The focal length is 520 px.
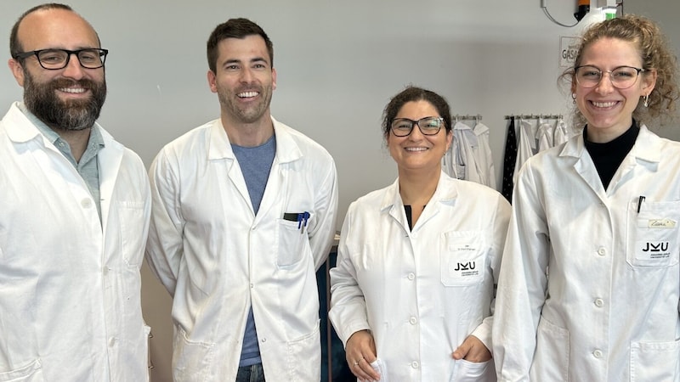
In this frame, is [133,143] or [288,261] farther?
[133,143]

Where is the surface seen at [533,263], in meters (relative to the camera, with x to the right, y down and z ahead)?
(0.57, 0.21, 1.53)

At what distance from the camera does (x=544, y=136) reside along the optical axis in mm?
3977

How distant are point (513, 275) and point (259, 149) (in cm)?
97

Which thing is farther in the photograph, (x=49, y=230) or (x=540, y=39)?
(x=540, y=39)

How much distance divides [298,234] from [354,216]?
0.21 meters

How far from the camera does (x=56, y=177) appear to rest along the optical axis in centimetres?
138

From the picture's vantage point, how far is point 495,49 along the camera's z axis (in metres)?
3.98

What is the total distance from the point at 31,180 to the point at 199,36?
1919 millimetres

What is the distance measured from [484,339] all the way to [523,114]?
2878 mm

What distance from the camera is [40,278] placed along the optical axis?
4.30 feet

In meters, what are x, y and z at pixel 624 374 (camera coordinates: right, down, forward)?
(0.76, 0.49, 1.39)

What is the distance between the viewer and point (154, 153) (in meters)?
3.01

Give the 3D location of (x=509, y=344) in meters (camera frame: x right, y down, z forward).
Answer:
(0.49, 0.44, 1.51)

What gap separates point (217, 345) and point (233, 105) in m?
0.81

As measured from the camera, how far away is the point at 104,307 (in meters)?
1.42

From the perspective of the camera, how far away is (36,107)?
143cm

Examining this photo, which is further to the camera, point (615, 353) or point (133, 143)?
point (133, 143)

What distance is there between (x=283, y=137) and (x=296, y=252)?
429 mm

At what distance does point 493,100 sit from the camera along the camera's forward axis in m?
3.99

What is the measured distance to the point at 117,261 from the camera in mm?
1479

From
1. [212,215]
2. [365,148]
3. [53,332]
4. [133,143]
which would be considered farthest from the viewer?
[365,148]

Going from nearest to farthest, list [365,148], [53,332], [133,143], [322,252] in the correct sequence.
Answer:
[53,332]
[322,252]
[133,143]
[365,148]
